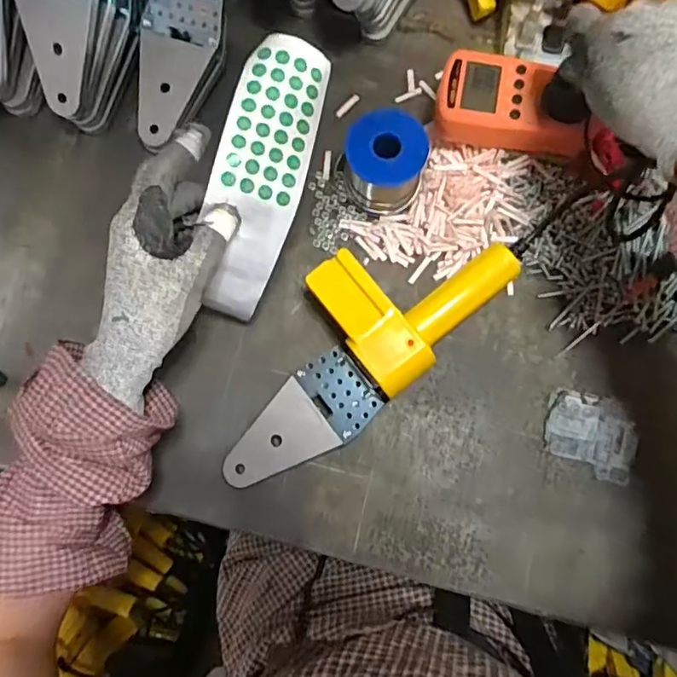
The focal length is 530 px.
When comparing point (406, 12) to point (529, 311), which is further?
point (406, 12)

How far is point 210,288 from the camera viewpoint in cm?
40.4

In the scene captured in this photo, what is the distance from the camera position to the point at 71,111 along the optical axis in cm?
45.7

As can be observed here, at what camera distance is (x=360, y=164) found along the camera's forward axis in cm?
43.1

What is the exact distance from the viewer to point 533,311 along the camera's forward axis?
462 mm

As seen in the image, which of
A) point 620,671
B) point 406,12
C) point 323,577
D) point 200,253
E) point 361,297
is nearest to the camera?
point 200,253

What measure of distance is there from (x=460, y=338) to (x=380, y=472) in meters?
0.13

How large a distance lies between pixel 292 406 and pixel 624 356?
0.28m

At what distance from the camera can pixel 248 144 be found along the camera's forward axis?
360 millimetres

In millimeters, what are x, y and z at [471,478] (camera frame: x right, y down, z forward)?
(108, 115, 437)

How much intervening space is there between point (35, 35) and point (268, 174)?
246 millimetres

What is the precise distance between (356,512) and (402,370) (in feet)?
0.41

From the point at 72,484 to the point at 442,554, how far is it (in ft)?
0.90

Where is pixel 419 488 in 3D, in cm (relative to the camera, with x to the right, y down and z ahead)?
(6.6, 12.2, 43.6)

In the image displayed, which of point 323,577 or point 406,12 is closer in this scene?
point 406,12

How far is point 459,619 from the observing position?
497 mm

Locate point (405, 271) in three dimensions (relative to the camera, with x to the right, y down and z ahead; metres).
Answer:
(0.059, -0.059, 0.470)

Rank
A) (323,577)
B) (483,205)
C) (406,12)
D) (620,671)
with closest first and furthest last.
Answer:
(483,205)
(406,12)
(323,577)
(620,671)

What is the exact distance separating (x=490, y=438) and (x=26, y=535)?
343mm

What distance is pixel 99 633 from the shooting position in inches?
35.57

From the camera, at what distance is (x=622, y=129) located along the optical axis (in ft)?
1.04

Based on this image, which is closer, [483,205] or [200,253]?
[200,253]

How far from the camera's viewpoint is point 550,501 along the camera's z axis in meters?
0.43
